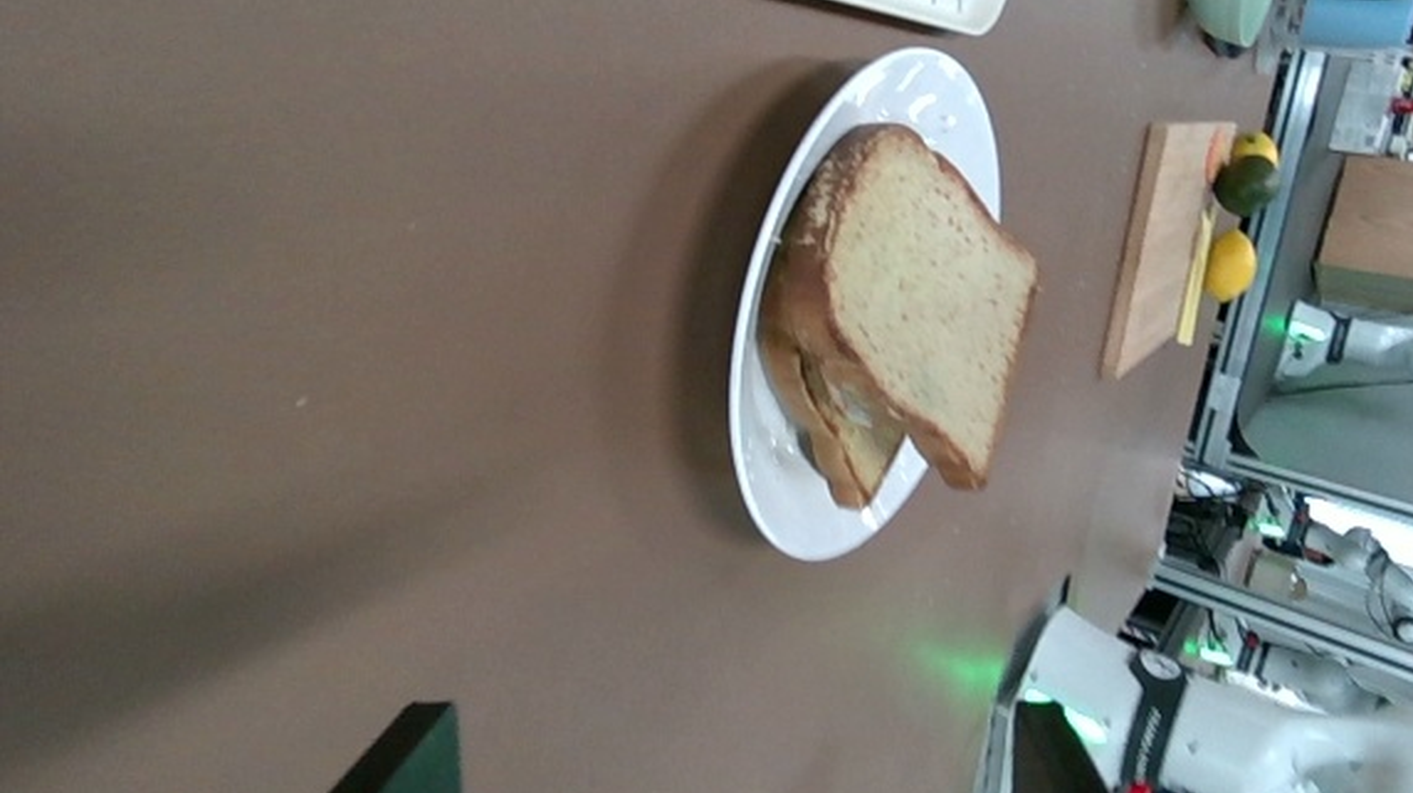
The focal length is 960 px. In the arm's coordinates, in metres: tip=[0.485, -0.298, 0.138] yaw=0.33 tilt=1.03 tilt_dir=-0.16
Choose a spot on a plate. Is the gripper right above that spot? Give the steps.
Plate: at (786, 490)
Going straight down, the gripper lands at: (286, 471)
Gap right in the picture ~ 0.186 m
Gap up in the picture ~ -0.114 m
Picture right, in the arm's axes = (cos(yaw), sin(yaw)) = (cos(0.33), sin(0.33)) = (0.946, 0.324)
Picture up, in the arm's axes = (-sin(yaw), cos(yaw)) = (-0.324, 0.946)
Move = gap right * picture right + gap up * picture up = 0.186 * (0.946, 0.324) + (-0.114) * (-0.324, 0.946) = (0.213, -0.048) m
Target = tip + move = (0.485, -0.298) + (0.213, -0.048) = (0.698, -0.346) m
Distance to move = sqrt(0.213**2 + (-0.048)**2) = 0.218 m
Lined up (within 0.02 m)? 0.218 >= 0.02, so no
